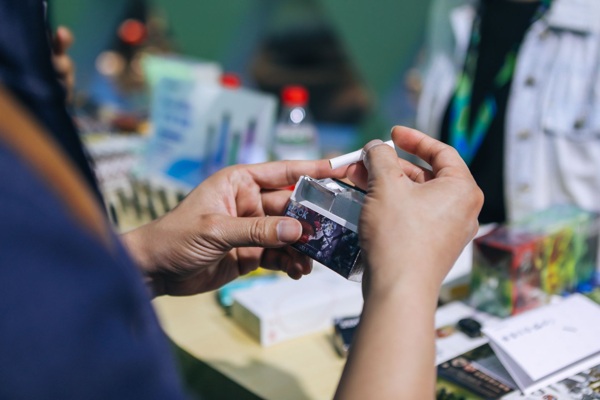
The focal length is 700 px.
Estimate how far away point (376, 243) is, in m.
0.43
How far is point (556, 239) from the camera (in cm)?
65.0
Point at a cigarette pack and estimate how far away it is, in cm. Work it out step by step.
Location: (329, 224)
Opposite edges: (309, 177), (350, 280)
Size in pixels = √((350 − 309)² + (280 − 177)²) = 111 px
Real size ≈ 8.1 cm
Depth = focal length × real size ÷ size in pixels = 700 × 8.1 ÷ 111 = 51.1 cm
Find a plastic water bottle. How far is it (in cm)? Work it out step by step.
Location: (295, 128)
Opposite edges: (294, 85), (296, 159)
Size in pixels = √((296 − 294)² + (159 − 85)²) = 74 px
Real size ≈ 10.2 cm
Depth = focal length × real size ÷ size in pixels = 700 × 10.2 ÷ 74 = 96.5 cm
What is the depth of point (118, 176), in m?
1.01
